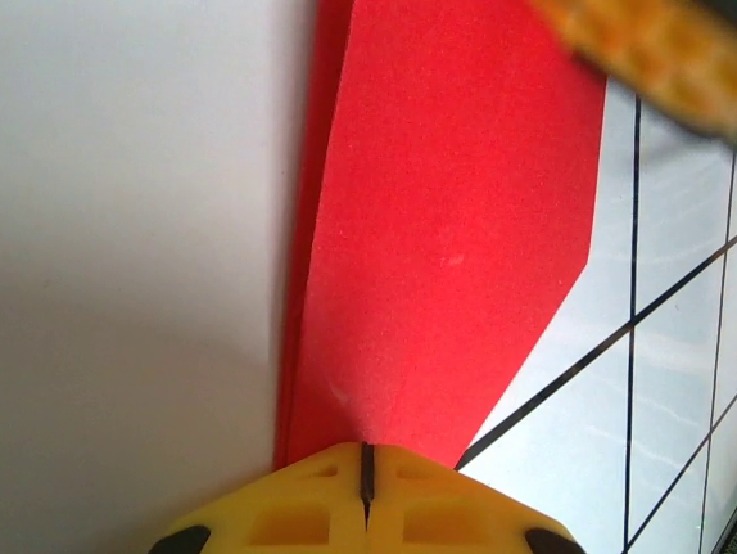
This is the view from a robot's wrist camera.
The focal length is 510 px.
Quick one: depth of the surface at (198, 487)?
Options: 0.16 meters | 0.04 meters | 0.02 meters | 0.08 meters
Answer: 0.08 meters
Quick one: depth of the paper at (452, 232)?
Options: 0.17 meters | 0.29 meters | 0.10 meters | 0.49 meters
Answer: 0.10 meters
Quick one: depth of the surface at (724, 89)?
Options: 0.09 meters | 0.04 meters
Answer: 0.09 meters
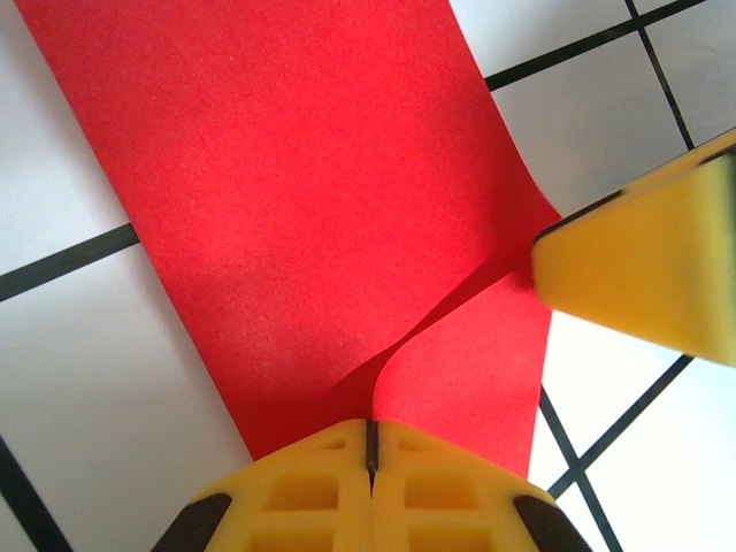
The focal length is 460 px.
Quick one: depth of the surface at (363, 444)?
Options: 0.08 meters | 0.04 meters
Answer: 0.08 meters
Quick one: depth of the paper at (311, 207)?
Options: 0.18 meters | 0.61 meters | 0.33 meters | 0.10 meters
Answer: 0.10 meters
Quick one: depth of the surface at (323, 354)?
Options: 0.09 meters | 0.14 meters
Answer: 0.09 meters
